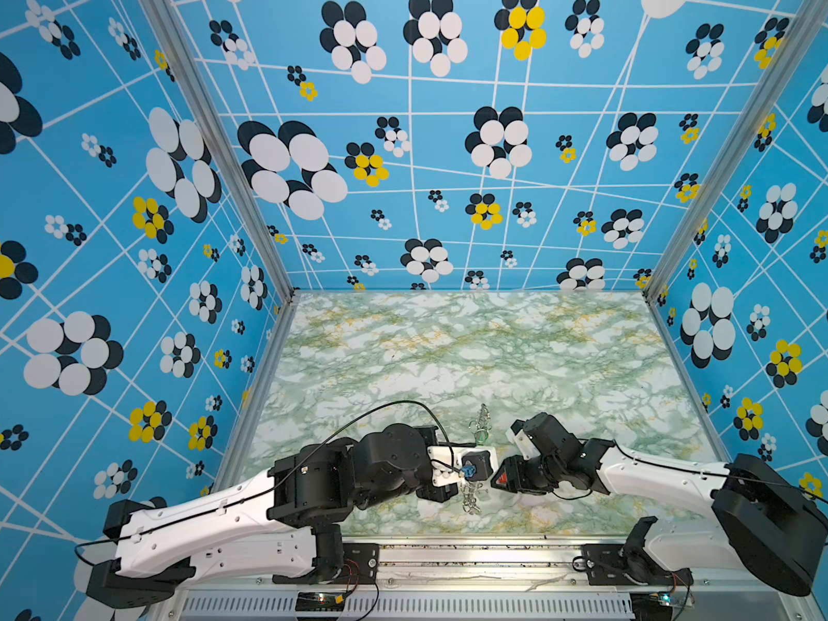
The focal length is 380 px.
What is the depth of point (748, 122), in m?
0.829
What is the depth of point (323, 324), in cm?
114.4
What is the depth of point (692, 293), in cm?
106.3
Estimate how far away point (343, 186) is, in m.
0.980
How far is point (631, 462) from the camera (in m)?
0.571
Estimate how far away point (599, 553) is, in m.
0.756
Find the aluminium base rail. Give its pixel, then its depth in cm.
(441, 579), 73.7 cm
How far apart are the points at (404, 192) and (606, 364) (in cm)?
71.9
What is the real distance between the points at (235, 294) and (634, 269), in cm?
116.0
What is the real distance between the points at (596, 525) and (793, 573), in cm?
42.2
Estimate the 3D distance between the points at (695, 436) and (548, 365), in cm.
38.1
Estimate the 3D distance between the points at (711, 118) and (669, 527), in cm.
85.5
